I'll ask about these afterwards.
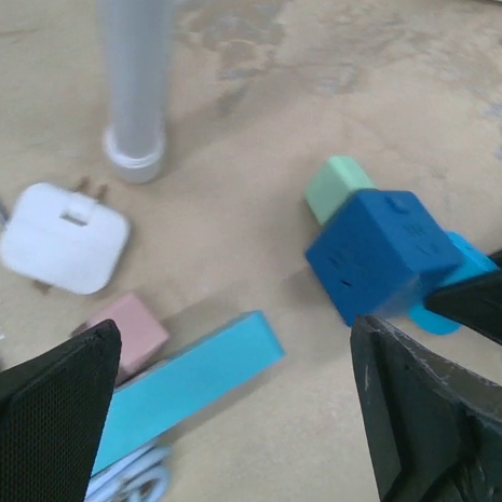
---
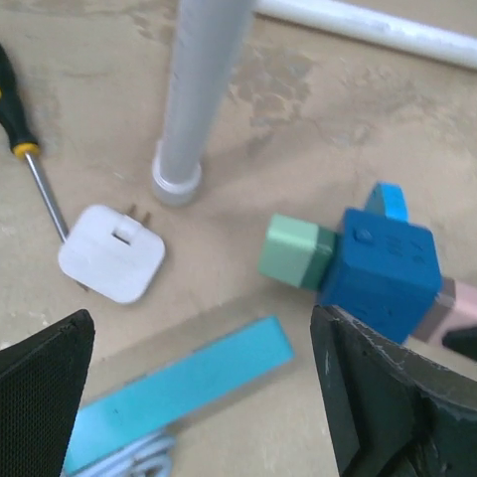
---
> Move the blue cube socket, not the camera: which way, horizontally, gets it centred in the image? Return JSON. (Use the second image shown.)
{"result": "left"}
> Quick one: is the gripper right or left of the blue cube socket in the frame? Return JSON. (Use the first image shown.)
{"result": "left"}
